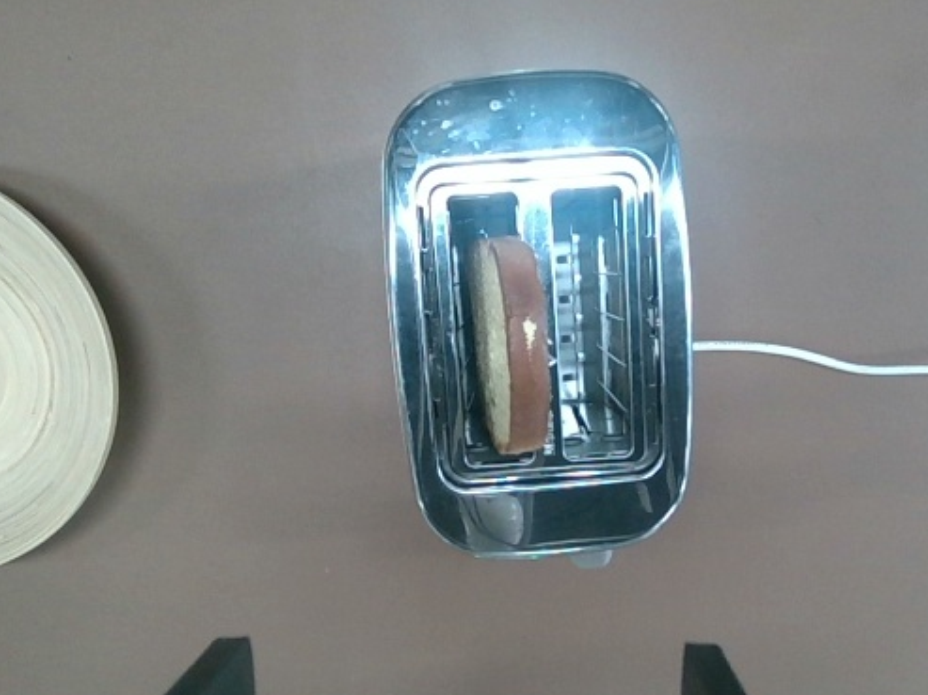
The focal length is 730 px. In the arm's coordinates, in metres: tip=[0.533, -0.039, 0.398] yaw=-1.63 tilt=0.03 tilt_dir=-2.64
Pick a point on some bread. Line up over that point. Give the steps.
Bread: at (511, 345)
Where the gripper would land: (493, 446)
Offset right in the image ≈ 0.011 m
Offset up in the image ≈ 0.059 m
Image right, in the arm's axes = (cos(yaw), sin(yaw)) = (cos(-1.63), sin(-1.63)) = (-0.059, -0.998)
Image up, in the arm's axes = (-sin(yaw), cos(yaw)) = (0.998, -0.059)
Move = offset right * image right + offset up * image up = 0.011 * (-0.059, -0.998) + 0.059 * (0.998, -0.059) = (0.058, -0.014) m
Target = tip + move = (0.533, -0.039) + (0.058, -0.014) = (0.591, -0.053) m
Length of the move = sqrt(0.058^2 + (-0.014)^2) = 0.060 m
Lined up before moving (within 0.02 m)? 0.060 >= 0.02, so no
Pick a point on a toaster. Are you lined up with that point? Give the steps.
Toaster: at (539, 125)
Where the gripper would land: (493, 446)
Offset right in the image ≈ 0.026 m
Offset up in the image ≈ 0.162 m
Image right, in the arm's axes = (cos(yaw), sin(yaw)) = (cos(-1.63), sin(-1.63)) = (-0.059, -0.998)
Image up, in the arm's axes = (-sin(yaw), cos(yaw)) = (0.998, -0.059)
Move = offset right * image right + offset up * image up = 0.026 * (-0.059, -0.998) + 0.162 * (0.998, -0.059) = (0.160, -0.036) m
Target = tip + move = (0.533, -0.039) + (0.160, -0.036) = (0.693, -0.075) m
Length of the move = sqrt(0.160^2 + (-0.036)^2) = 0.164 m
Lined up (within 0.02 m)? 0.164 >= 0.02, so no
